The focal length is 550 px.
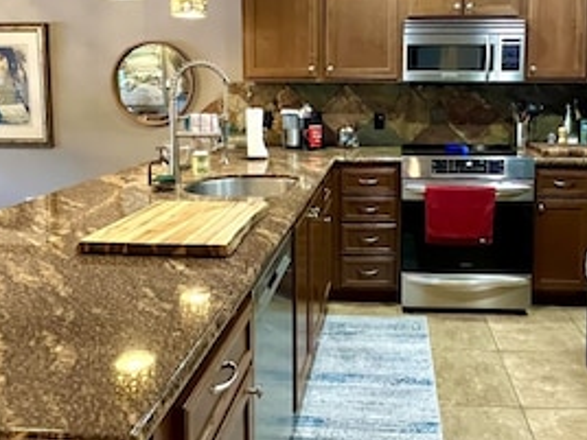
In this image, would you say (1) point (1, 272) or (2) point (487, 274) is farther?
(2) point (487, 274)

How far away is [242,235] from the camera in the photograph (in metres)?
1.60

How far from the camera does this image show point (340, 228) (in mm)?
3483

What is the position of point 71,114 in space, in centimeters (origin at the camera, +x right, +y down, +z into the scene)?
(-167, -86, 441)

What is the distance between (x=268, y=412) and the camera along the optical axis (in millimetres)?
1771

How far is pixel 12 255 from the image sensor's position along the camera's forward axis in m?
1.55

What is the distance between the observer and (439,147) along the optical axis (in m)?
3.79

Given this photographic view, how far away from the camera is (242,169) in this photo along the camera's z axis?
2.85 metres

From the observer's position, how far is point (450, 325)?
328 cm

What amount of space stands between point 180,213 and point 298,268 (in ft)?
1.73

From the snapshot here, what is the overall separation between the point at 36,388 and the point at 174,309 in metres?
0.30

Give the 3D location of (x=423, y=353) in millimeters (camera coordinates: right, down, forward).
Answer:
(706, 667, 2926)

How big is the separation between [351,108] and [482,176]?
1200 mm

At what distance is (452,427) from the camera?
2.32 metres

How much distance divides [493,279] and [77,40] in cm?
347

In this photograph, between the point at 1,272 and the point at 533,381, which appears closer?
the point at 1,272

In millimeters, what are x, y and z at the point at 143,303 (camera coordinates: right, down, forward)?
(-289, 153, 1199)

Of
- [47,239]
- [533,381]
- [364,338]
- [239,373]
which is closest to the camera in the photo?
[239,373]

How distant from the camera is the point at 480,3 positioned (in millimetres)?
3301

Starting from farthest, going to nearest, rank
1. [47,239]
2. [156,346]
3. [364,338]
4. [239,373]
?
[364,338]
[47,239]
[239,373]
[156,346]

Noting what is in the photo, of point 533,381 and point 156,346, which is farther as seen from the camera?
point 533,381

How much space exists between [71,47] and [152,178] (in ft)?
7.98

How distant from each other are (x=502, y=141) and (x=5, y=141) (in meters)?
3.80
